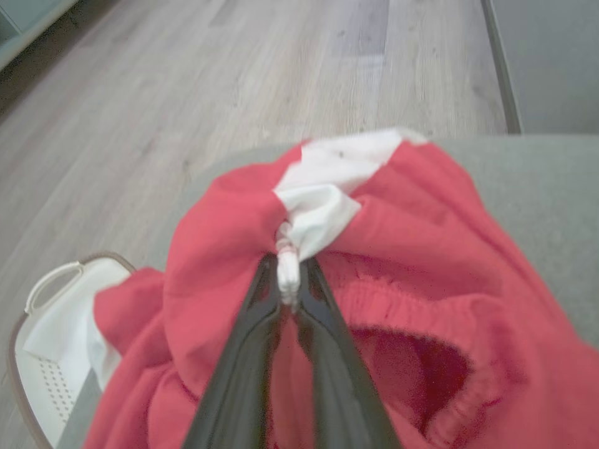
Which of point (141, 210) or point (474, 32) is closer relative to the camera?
point (141, 210)

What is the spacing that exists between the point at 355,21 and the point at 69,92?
1.393 metres

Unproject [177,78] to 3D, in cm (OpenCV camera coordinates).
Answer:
(-51.5, -62.0, 128.5)

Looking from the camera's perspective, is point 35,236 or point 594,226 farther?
point 35,236

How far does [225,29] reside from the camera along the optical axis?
146.3 centimetres

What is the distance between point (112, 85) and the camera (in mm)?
1390

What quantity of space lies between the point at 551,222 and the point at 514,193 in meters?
0.030

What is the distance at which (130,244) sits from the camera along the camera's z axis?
81.9 centimetres

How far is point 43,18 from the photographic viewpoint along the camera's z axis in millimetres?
1263

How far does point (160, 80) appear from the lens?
1.308 meters

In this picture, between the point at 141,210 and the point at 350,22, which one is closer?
the point at 141,210

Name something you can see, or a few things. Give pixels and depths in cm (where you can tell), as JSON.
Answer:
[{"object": "white plastic laundry basket", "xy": [52, 284]}, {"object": "wooden floor", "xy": [200, 93], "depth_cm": 116.7}]

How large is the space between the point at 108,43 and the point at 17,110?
0.628 m

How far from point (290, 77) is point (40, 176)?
1.007 m

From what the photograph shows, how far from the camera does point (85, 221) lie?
0.904 meters

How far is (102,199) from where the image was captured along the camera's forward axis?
0.945 meters

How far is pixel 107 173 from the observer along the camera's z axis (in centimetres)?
101.3

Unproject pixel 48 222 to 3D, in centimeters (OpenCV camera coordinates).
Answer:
(-81.1, -0.8, 94.0)
